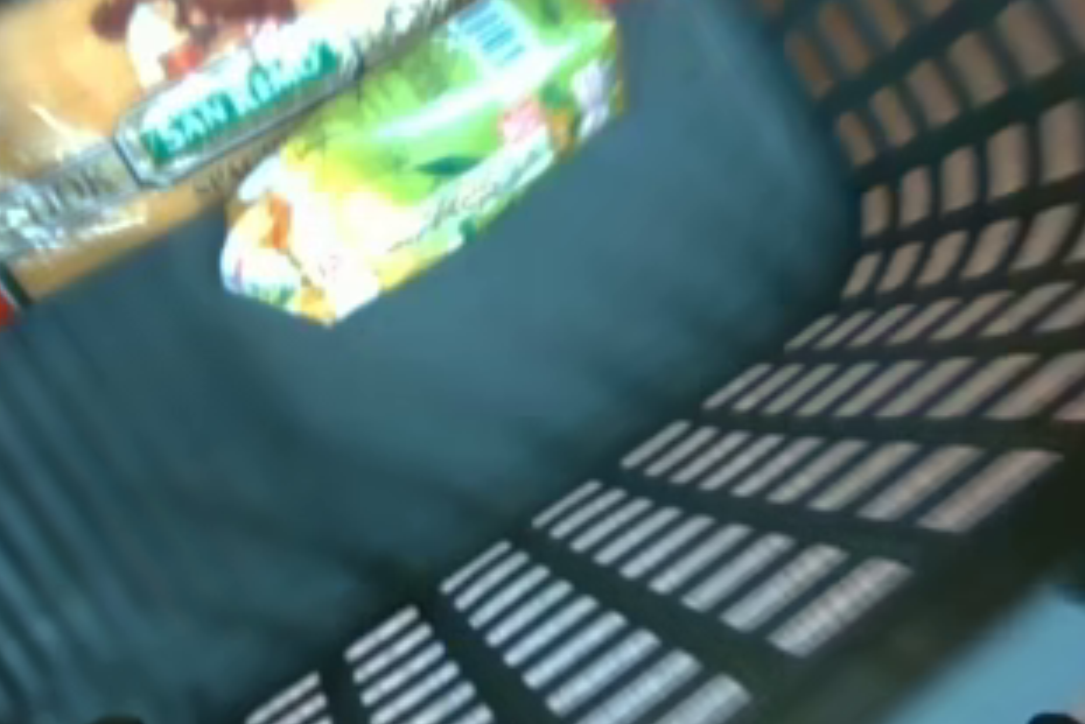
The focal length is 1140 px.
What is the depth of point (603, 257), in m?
0.409
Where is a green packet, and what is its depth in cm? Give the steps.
Location: (407, 162)
Edges: (232, 288), (610, 22)
Apparent size = √((610 − 232)² + (288 − 22)²) = 462 px
Actual size ≈ 14.3 cm
Distance from the camera = focal length × actual size / apparent size = 1140 × 14.3 / 462 = 35.3 cm
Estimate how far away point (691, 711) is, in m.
0.189
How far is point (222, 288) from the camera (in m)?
0.378
